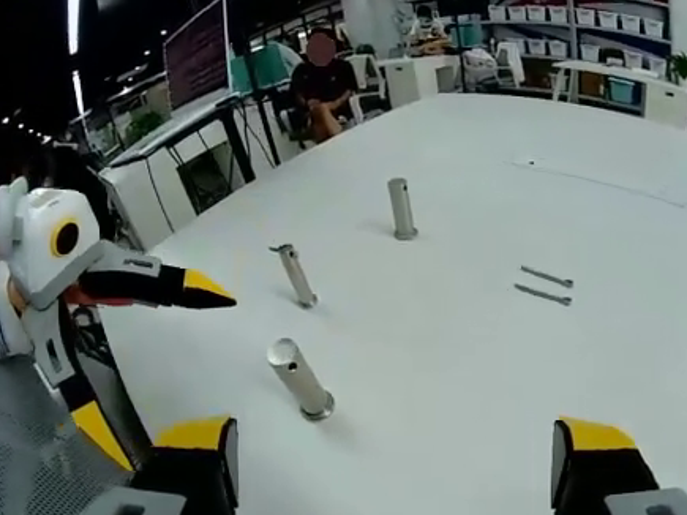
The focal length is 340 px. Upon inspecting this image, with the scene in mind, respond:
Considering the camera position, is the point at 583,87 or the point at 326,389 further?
the point at 583,87

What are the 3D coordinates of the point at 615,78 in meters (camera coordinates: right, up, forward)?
(3.501, 2.502, 2.865)

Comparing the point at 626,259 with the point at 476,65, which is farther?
the point at 476,65

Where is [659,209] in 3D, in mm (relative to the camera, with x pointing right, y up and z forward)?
(404, 72, 286)

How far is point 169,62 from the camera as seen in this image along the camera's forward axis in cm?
73.6

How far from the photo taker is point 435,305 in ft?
0.873

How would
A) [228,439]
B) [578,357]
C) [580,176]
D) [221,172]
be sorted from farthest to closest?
1. [221,172]
2. [580,176]
3. [578,357]
4. [228,439]

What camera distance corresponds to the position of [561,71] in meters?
2.082

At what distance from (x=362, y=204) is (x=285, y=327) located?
8.61 inches

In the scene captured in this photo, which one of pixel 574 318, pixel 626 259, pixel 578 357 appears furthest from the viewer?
pixel 626 259

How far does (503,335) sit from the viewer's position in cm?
22.3

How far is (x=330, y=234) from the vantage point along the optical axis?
40.1 centimetres

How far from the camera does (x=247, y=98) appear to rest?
1.896 metres

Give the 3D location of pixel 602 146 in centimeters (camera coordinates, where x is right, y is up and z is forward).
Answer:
(48.1, 22.3, 46.9)

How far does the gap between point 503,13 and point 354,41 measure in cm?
270.4

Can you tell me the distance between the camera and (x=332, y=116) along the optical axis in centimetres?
213.5

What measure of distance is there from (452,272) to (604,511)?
0.267 meters

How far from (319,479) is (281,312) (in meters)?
0.165

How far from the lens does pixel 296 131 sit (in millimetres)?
2370

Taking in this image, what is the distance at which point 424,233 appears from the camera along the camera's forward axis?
1.171ft

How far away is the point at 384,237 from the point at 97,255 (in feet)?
0.938

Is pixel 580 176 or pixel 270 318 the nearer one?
pixel 270 318

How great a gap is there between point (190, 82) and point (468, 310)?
32.51 inches
